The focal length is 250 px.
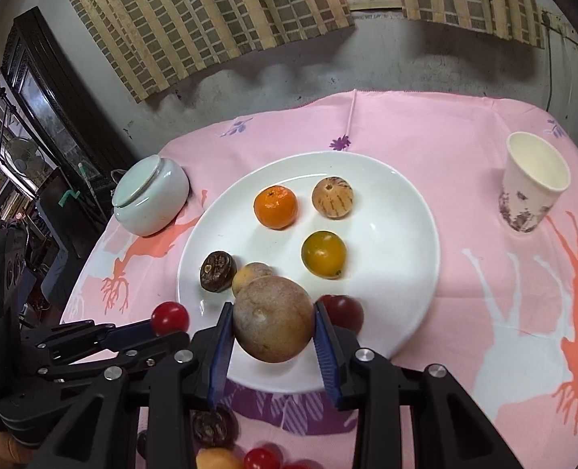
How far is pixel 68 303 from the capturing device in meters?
0.331

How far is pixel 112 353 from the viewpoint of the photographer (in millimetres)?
245

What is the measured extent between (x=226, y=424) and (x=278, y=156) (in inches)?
12.85

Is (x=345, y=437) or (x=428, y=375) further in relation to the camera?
(x=345, y=437)

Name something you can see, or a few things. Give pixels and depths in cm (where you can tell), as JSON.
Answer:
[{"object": "tomato", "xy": [170, 318], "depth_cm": 15.5}, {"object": "paper cup", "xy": [535, 183]}, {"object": "round brown fruit", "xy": [273, 319], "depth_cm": 9.8}]

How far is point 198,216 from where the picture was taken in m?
0.339

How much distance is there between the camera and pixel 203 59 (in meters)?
0.700

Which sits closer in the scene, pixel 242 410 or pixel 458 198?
pixel 242 410

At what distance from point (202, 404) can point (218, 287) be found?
182 mm

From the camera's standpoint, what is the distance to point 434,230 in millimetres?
179

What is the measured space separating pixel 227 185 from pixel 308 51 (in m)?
0.651

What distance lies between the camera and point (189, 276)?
0.250 metres

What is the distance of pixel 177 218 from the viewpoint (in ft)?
1.170

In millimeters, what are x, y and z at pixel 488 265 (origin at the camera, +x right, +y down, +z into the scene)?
(182, 25, 170)

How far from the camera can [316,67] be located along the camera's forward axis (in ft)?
2.337

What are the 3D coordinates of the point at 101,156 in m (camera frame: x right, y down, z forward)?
(-0.990, -0.434, 0.996)

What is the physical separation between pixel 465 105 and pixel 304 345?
1.376 feet
